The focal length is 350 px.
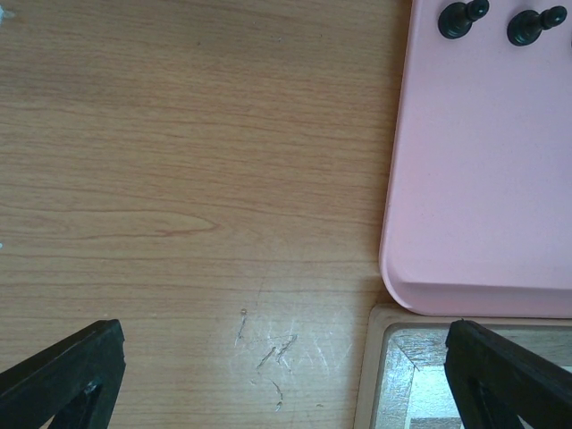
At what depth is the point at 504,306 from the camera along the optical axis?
7.77 inches

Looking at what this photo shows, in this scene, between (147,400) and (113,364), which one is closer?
(113,364)

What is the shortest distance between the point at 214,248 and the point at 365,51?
0.125m

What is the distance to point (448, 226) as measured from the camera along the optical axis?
7.55 inches

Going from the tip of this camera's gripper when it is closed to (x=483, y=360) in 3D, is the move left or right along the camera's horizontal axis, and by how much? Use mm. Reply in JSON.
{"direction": "right", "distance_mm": 44}

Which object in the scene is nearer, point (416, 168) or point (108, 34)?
point (108, 34)

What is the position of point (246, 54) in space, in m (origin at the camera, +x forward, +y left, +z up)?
(0.166, 0.017, 0.077)

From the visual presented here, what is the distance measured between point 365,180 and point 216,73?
9.2 centimetres

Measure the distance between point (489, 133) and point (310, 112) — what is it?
0.096 metres

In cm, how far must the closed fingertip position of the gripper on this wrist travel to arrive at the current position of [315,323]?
10.9

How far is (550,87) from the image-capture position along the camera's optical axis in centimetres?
18.1

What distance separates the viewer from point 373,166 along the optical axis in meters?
0.183

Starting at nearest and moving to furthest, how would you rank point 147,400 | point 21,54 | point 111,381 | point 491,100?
1. point 111,381
2. point 21,54
3. point 491,100
4. point 147,400

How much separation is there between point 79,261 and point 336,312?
14.1 centimetres

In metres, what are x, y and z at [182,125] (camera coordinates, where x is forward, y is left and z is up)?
(0.170, 0.049, 0.044)

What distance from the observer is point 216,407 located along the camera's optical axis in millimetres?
205

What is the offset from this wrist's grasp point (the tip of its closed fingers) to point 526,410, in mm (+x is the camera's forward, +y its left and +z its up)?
(-31, -45, -2)

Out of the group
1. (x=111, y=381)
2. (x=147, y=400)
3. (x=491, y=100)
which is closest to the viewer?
(x=111, y=381)

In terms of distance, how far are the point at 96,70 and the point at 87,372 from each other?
139mm

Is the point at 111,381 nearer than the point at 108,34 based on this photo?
Yes

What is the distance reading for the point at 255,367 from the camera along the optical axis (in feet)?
0.662

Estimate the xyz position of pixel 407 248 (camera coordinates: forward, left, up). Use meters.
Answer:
(0.192, -0.069, -0.017)

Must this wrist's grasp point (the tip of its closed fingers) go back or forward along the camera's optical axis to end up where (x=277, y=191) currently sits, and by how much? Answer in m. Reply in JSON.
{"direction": "forward", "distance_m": 0.086}

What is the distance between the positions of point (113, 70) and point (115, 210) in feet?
0.220

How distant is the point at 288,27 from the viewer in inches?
6.50

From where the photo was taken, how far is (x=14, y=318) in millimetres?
182

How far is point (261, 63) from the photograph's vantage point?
0.167 metres
